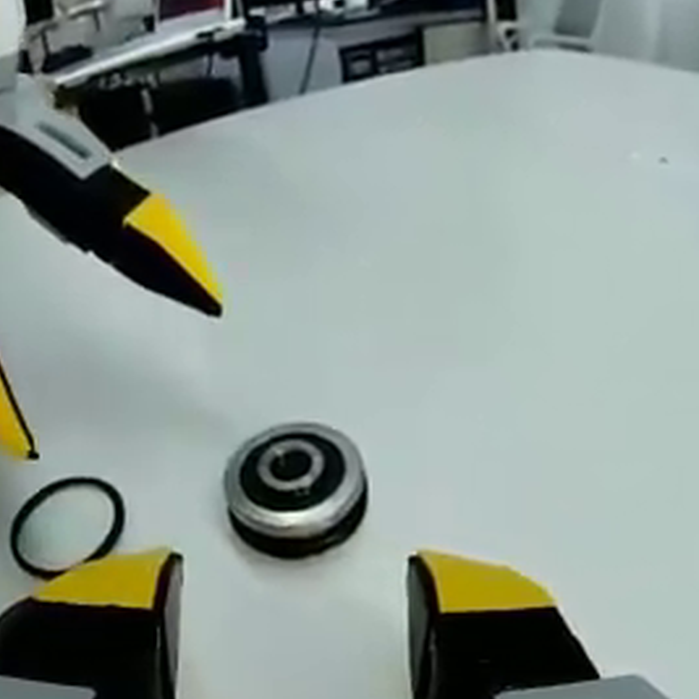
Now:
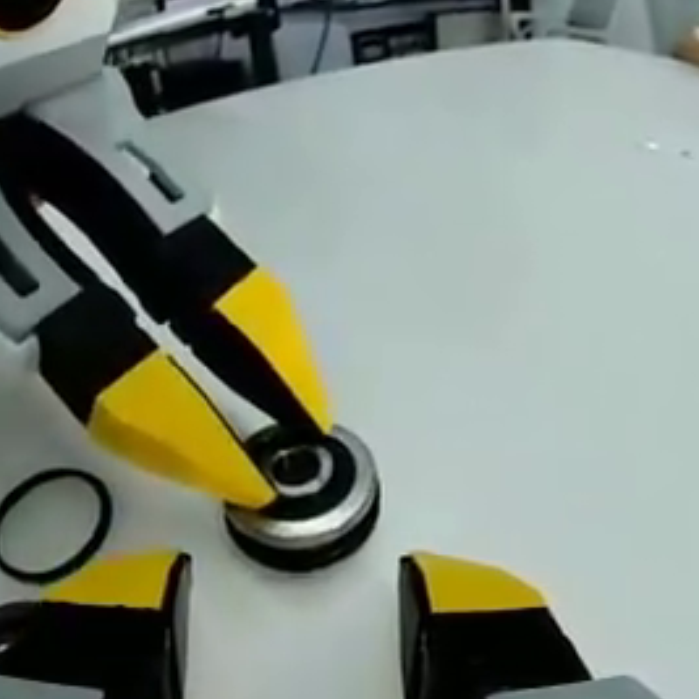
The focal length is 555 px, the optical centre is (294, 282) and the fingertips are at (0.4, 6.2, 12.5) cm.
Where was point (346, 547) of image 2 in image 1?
[338, 534]
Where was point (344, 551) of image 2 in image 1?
[336, 538]
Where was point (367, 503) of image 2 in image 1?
[356, 495]
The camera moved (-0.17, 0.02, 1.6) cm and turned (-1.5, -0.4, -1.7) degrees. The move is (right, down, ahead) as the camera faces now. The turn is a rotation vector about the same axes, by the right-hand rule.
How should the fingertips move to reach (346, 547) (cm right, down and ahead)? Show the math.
Match in image 1: (338, 534)
Lens distortion: large, but it mostly cancels out here
Corrected for the turn = (338, 534) rotated by (1.5, 0.4, 1.7) degrees = (334, 518)
Shift in y = 518 - 547 = -29 px
Pixels from centre = 518 - 282 = 236 px
Depth = (focal length · move down - pixels from centre · move ahead) / shift = (555 · 0.02 - 236 · 1.6) / (-29) = (11.1 - 377.6) / (-29) = -366.5 / (-29) = 12.6 cm
Right of the camera ≈ 1.3 cm
Down from the camera ≈ 6.5 cm
From the fingertips = (right, down, depth) - fingertips = (1.3, 6.5, 12.6) - (0.4, 6.2, 12.5) = (0.9, 0.3, 0.1) cm
If I closed now, would that point be between the fingertips? yes
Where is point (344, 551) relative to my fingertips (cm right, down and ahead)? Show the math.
Match in image 1: (336, 538)
Lens distortion: large, but it mostly cancels out here
Corrected for the turn = (336, 538) rotated by (1.5, 0.4, 1.7) degrees = (332, 522)
Shift in y = 522 - 551 = -29 px
Pixels from centre = 522 - 282 = 240 px
Depth = (focal length · move down - pixels from centre · move ahead) / shift = (555 · 0.02 - 240 · 1.6) / (-29) = (11.1 - 384) / (-29) = -372.9 / (-29) = 12.9 cm
Right of the camera ≈ 1.3 cm
Down from the camera ≈ 6.8 cm
From the fingertips = (right, down, depth) - fingertips = (1.3, 6.8, 12.9) - (0.4, 6.2, 12.5) = (0.9, 0.6, 0.4) cm
If I closed now, would that point be between the fingertips? yes
